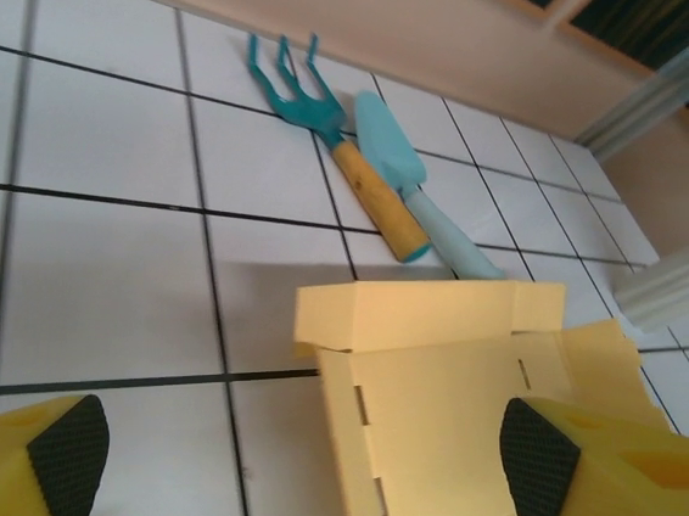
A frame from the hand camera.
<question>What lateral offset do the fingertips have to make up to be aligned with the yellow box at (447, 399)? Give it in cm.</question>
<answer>right 9</answer>
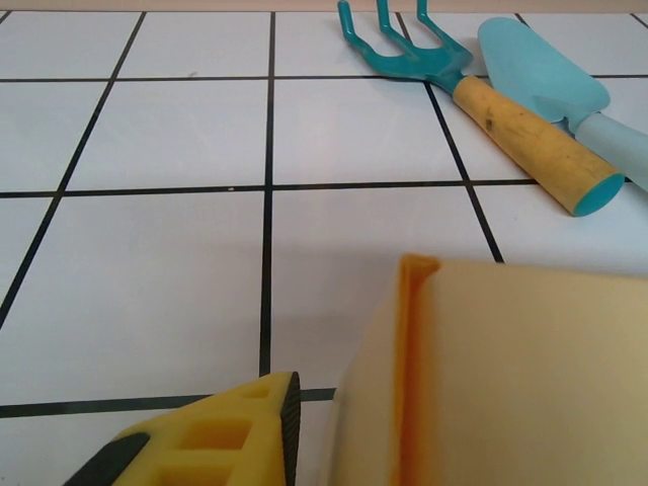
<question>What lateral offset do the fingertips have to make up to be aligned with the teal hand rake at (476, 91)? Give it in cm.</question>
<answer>right 8</answer>
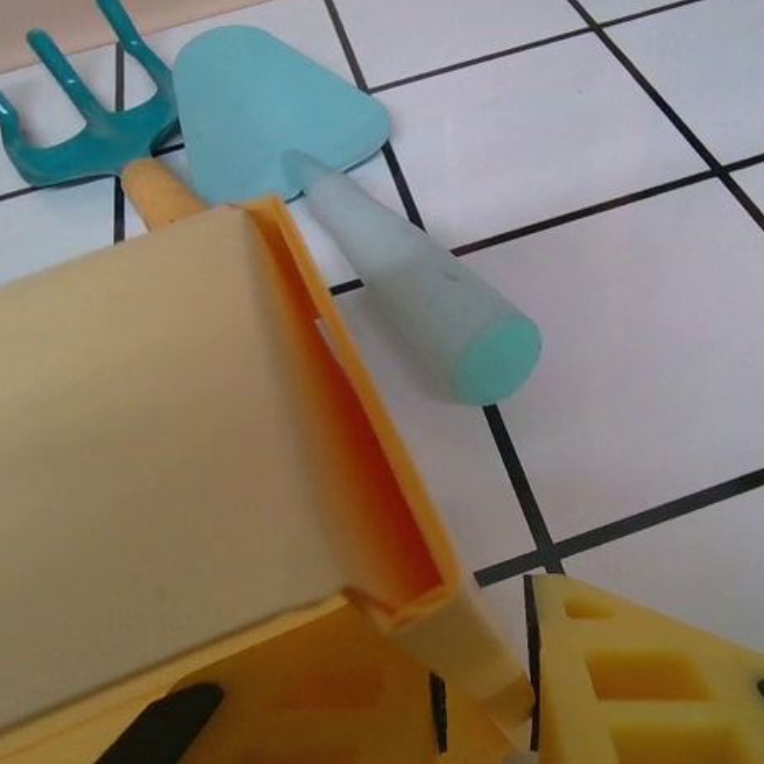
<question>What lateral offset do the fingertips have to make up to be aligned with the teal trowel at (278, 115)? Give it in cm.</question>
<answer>left 7</answer>
